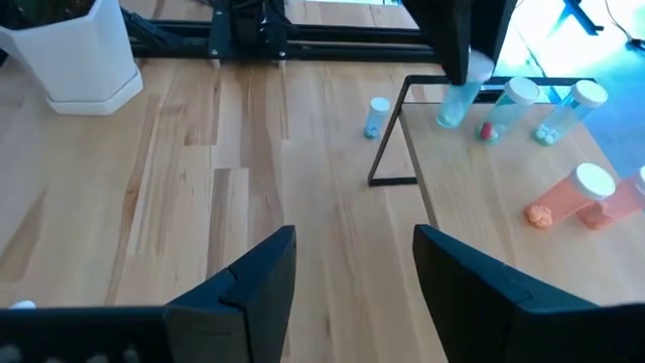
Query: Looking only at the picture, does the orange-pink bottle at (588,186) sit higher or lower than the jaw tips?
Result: Higher.
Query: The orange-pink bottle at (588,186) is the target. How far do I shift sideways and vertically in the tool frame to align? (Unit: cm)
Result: 16.3 cm right, 2.3 cm down.
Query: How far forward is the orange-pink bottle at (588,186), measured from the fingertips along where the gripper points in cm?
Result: 10.6 cm.
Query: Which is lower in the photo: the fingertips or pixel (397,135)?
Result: The fingertips.
